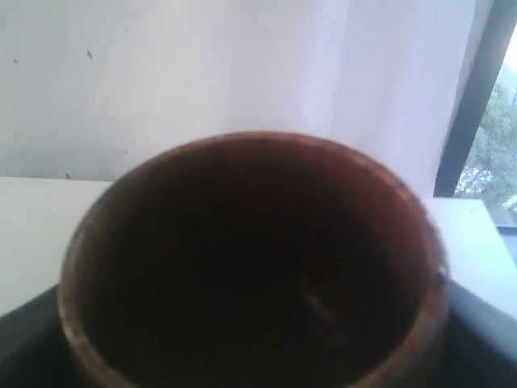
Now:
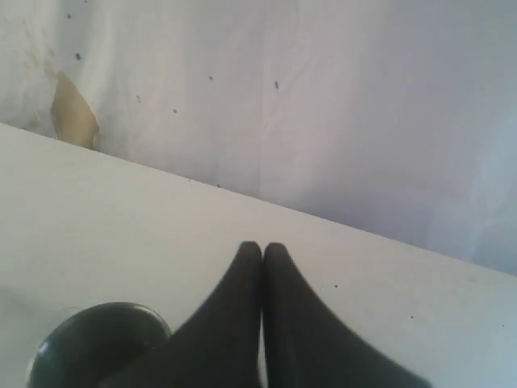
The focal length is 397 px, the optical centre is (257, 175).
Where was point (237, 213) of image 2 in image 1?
[79, 201]
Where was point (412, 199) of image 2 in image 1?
hidden
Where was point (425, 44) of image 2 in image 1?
out of view
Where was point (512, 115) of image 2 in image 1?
[311, 49]
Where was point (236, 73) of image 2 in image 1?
[38, 50]
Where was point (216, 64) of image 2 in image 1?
[12, 42]
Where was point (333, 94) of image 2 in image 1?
[145, 55]
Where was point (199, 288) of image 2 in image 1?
[31, 287]
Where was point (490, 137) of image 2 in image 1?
[299, 74]
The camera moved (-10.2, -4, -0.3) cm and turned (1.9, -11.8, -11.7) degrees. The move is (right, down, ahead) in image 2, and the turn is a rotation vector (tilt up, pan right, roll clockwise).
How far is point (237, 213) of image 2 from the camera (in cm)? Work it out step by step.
Match in image 1: (79, 201)
Lens distortion: small
Without the rotation = (79, 201) rotated by (-1.9, 11.8, 11.7) degrees = (167, 186)
Shift in x = 167 - 237 = -70 px
Pixels from centre = 167 - 257 = -90 px
Depth = (focal length * move right - pixels from centre * move ahead) / shift = (397 * (-10.2) - (-90) * (-0.3)) / (-70) = (-4049.4 - 27) / (-70) = -4076.4 / (-70) = 58.2 cm
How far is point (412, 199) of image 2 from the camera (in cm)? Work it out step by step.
Match in image 1: hidden, so can't triangulate
Estimated depth ~ 54.8 cm
